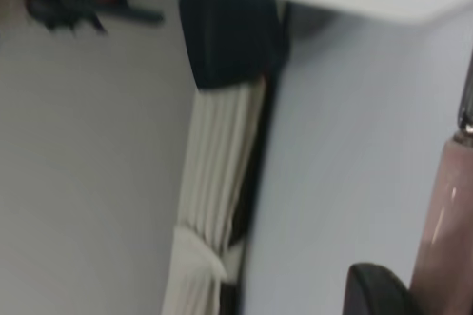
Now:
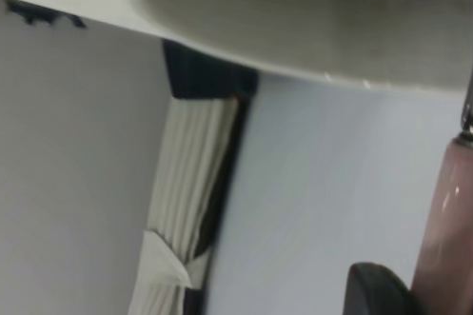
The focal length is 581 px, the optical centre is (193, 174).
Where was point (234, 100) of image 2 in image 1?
[262, 83]
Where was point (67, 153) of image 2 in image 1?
[92, 158]
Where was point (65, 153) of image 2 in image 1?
[90, 158]
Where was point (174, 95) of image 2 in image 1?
[199, 86]
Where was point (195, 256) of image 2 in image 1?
[229, 247]
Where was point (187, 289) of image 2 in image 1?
[222, 282]
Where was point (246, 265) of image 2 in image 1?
[285, 244]
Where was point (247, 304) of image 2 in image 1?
[291, 281]
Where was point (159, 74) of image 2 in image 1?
[180, 76]
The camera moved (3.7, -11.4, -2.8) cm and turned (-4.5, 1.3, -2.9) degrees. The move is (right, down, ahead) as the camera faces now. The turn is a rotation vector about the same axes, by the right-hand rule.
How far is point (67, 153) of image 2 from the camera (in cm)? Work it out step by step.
Match in image 1: (92, 158)
Lens distortion: small
Corrected for the turn = (92, 158) rotated by (4.5, -1.3, 2.9) degrees = (80, 107)
Shift in y = 107 - 153 = -46 px
Pixels from centre = 107 - 174 = -67 px
Depth = (focal length * move down - pixels from centre * move ahead) / shift = (581 * (-11.4) - (-67) * (-2.8)) / (-46) = (-6623.4 - 187.6) / (-46) = -6811 / (-46) = 148.1 cm
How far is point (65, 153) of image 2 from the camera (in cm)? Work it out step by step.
Match in image 1: (90, 158)
Lens distortion: small
Corrected for the turn = (90, 158) rotated by (4.5, -1.3, 2.9) degrees = (78, 106)
Shift in y = 106 - 153 = -47 px
Pixels from centre = 106 - 174 = -68 px
Depth = (focal length * move down - pixels from centre * move ahead) / shift = (581 * (-11.4) - (-68) * (-2.8)) / (-47) = (-6623.4 - 190.4) / (-47) = -6813.8 / (-47) = 145.0 cm
